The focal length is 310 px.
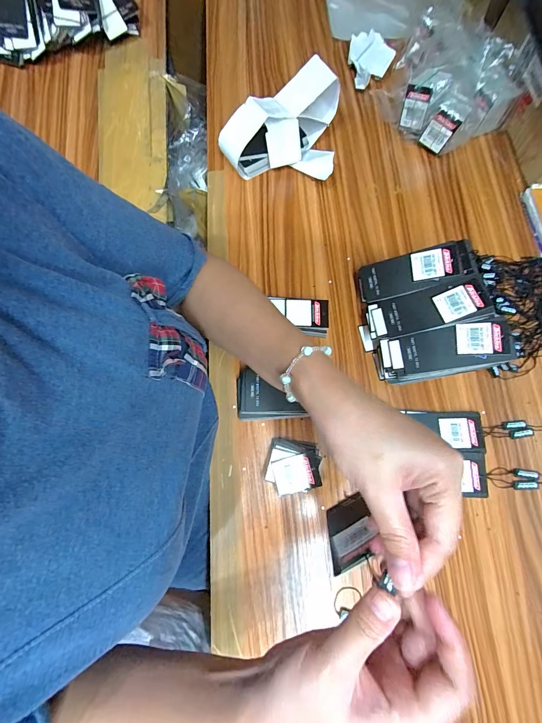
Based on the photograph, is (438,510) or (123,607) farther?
(123,607)

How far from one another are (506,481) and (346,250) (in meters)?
0.350

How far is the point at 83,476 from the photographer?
0.553 feet

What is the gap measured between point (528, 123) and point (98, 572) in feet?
2.338

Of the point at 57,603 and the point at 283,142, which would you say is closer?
the point at 57,603

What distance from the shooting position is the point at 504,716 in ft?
1.017

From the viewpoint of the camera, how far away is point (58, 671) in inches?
6.38

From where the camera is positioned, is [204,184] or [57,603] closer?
[57,603]

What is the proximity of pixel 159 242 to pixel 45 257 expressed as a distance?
0.113 metres

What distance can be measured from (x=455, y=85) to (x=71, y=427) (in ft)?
1.962

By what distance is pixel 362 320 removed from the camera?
412 millimetres

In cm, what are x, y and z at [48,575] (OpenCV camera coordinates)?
(-11.2, 10.8, 15.6)

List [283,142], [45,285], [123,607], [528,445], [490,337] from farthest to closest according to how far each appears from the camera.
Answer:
[283,142] → [528,445] → [490,337] → [123,607] → [45,285]

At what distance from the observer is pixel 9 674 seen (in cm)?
14.1

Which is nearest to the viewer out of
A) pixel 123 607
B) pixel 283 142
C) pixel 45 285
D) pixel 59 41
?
pixel 45 285

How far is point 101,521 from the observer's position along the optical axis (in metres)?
0.181

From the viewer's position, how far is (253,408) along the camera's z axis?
35.5 centimetres

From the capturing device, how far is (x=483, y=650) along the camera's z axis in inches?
12.89

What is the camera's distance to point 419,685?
158 millimetres

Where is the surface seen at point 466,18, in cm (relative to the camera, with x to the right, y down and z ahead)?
(27.5, -48.1, 43.5)

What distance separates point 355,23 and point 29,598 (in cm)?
90.3

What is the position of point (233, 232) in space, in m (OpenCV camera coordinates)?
(-0.054, -0.186, 0.448)

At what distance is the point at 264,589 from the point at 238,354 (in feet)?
0.854
